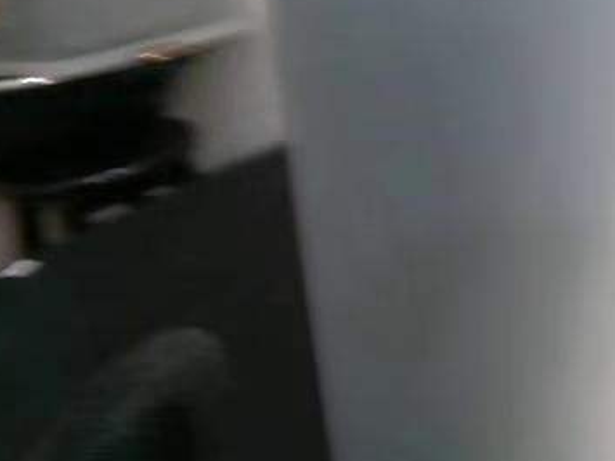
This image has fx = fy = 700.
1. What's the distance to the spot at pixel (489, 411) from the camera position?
Its depth is about 5.5 cm.
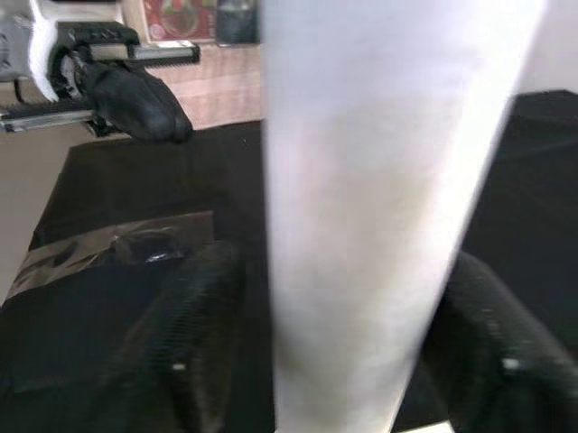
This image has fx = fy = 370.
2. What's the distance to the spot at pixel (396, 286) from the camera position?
Its depth is about 6.1 cm.
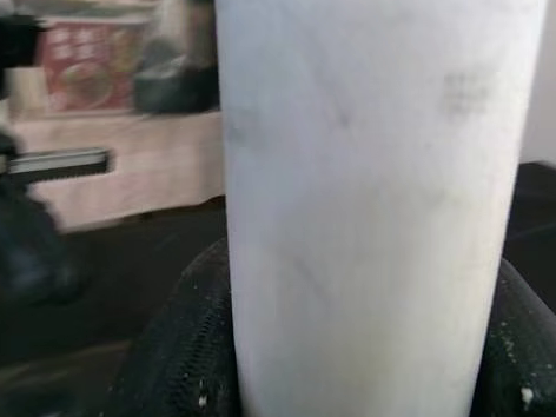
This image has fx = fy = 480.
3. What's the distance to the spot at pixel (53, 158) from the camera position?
Its depth is about 21.8 cm.
